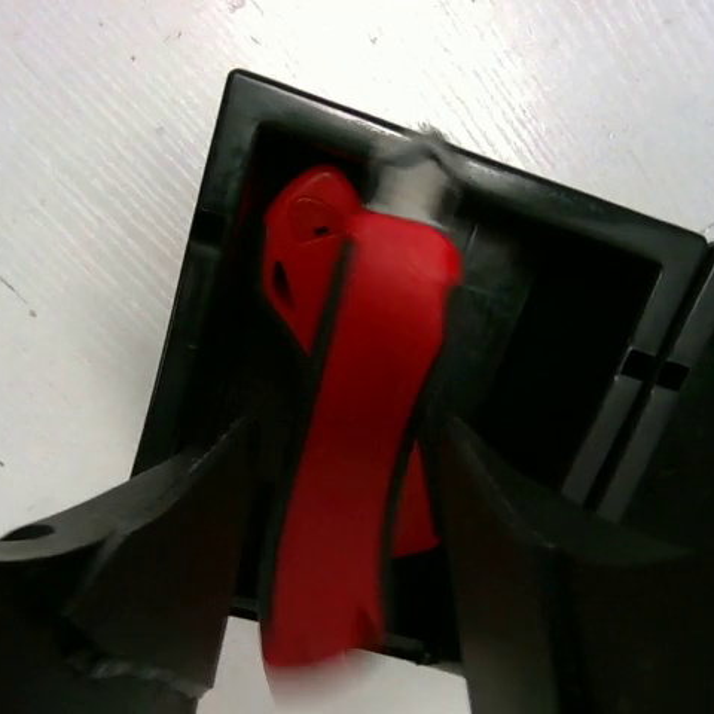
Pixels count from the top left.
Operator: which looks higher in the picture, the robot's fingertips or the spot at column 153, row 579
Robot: the robot's fingertips
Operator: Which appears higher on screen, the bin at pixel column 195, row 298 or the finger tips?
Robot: the bin at pixel column 195, row 298
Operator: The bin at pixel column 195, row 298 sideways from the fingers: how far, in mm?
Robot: 35 to the left
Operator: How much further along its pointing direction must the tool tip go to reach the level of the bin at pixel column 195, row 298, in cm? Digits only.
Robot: 1.8
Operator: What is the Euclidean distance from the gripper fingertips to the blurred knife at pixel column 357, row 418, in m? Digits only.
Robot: 0.027
